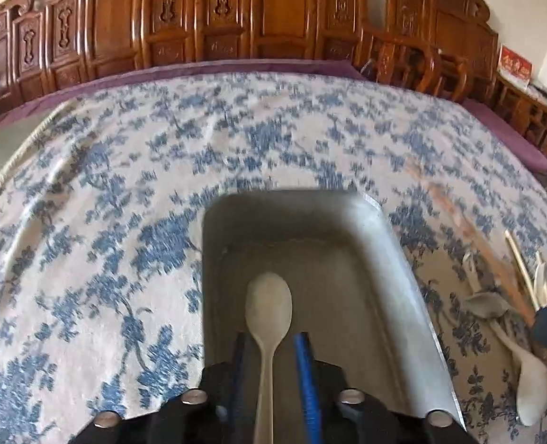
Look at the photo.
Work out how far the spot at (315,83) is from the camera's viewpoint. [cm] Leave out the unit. 54.6
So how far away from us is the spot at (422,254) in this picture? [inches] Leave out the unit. 9.6
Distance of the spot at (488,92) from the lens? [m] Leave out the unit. 1.148
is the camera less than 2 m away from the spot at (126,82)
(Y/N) Y
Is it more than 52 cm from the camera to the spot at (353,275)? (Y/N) N
